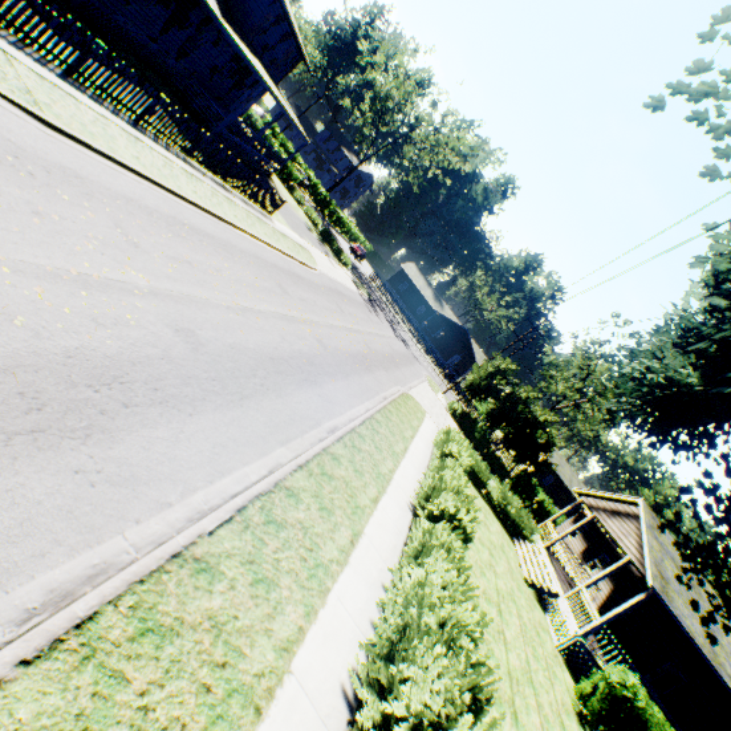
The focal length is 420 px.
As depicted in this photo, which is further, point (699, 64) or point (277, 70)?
point (277, 70)

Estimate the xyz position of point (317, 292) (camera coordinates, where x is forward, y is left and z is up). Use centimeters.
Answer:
(2193, 243, 381)

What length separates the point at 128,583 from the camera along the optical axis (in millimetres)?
4437

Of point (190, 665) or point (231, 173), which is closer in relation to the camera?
point (190, 665)

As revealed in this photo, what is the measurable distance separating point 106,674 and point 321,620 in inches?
129

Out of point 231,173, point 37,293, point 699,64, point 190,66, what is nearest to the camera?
point 37,293

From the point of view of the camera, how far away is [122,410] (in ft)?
19.5

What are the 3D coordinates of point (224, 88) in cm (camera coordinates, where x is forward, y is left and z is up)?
(2976, 992, 1970)

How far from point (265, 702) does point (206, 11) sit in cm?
2888

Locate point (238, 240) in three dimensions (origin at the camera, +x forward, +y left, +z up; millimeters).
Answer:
(15721, 4670, 4634)

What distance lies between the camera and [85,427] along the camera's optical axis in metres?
5.28

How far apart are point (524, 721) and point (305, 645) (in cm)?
802

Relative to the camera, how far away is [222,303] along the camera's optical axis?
35.8ft

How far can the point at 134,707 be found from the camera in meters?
3.83

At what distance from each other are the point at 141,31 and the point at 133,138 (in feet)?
40.6

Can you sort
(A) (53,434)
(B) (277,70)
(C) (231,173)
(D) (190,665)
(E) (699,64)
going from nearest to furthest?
(D) (190,665), (A) (53,434), (E) (699,64), (C) (231,173), (B) (277,70)

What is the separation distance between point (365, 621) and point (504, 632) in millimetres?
8196

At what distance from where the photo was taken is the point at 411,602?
23.5 ft

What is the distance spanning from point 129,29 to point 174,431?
22832mm

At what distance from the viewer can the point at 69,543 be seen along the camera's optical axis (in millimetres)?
4336

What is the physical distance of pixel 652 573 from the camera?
1607 centimetres

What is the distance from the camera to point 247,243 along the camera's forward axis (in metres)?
16.6

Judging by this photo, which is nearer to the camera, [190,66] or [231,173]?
[231,173]
